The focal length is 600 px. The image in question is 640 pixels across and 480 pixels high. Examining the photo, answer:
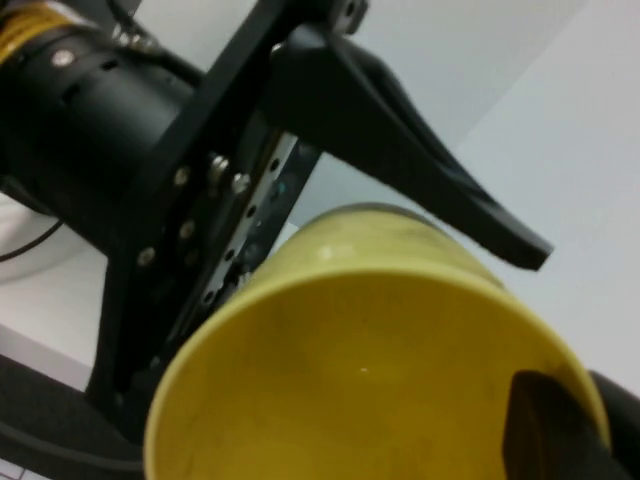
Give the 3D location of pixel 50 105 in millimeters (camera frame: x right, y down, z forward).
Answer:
(-73, -40, 171)

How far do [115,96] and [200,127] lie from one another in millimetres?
42

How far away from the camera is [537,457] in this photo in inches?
3.41

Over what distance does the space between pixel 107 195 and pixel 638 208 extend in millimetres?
529

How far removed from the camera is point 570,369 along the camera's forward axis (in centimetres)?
10.1

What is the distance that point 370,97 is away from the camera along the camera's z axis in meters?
0.14

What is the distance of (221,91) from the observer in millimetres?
145

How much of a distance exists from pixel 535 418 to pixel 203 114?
0.10 meters

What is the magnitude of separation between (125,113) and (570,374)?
131mm

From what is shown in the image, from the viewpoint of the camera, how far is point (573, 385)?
104mm

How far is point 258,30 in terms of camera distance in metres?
0.14

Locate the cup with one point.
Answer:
(440,400)

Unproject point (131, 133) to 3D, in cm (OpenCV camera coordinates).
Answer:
(-5.0, -3.1, 16.7)

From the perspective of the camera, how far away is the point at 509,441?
0.372 ft

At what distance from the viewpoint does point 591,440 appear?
0.283 ft
